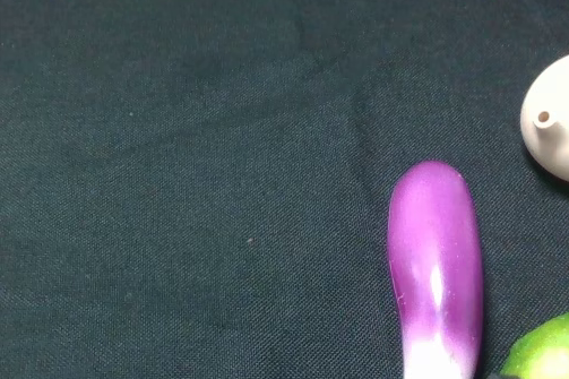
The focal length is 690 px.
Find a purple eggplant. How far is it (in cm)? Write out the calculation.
Location: (432, 238)
Opposite edges: (402, 334), (481, 335)
Size in the image = sqrt((481 - 402)^2 + (335 - 334)^2) = 79 px
Actual size: about 4.0 cm
Depth = focal length * actual size / size in the image = 690 * 4.0 / 79 = 34.9 cm
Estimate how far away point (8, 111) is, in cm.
48.4
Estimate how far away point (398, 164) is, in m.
0.450
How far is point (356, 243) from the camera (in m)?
0.419
